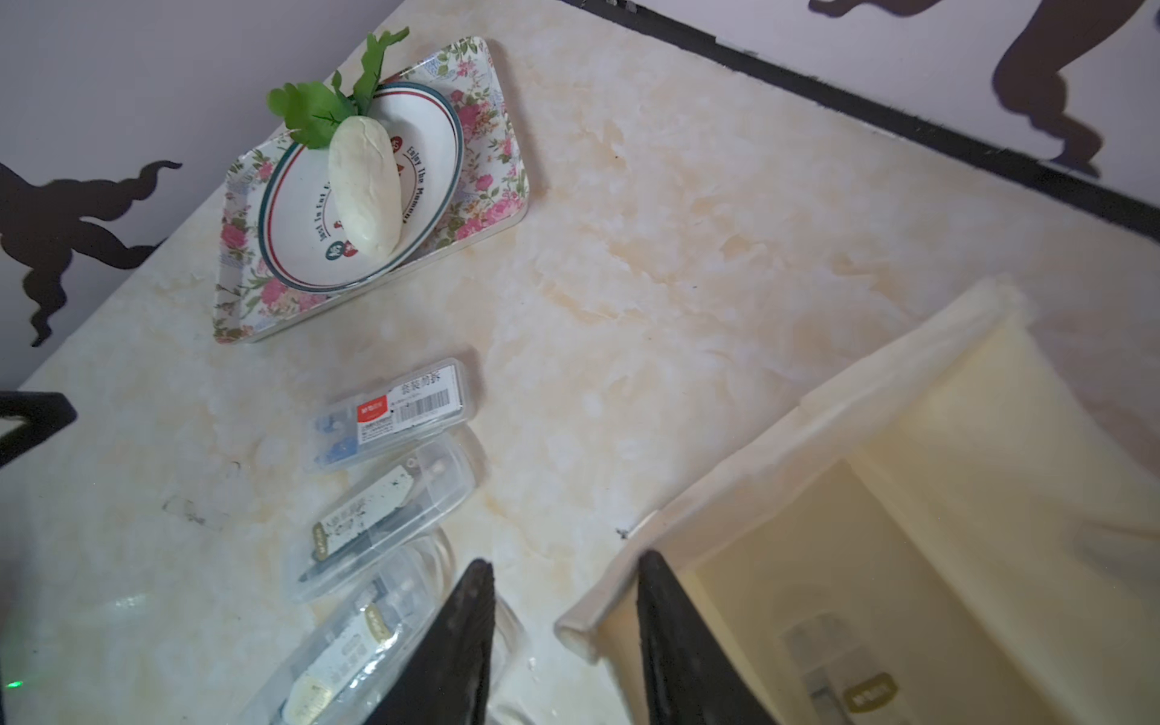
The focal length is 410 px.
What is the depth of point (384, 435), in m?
0.27
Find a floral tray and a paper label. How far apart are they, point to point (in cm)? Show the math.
Floral tray: pixel (260, 306), depth ≈ 36.1 cm
Paper label: pixel (340, 527), depth ≈ 25.3 cm
Difference across the image ≈ 19.1 cm
Depth difference = 36.1 - 25.3 = 10.8 cm
Straight-line distance = √(difference across the image² + depth difference²) = √(19.1² + 10.8²) = 21.9 cm
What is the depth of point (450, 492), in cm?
24.9
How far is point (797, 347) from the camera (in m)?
0.24
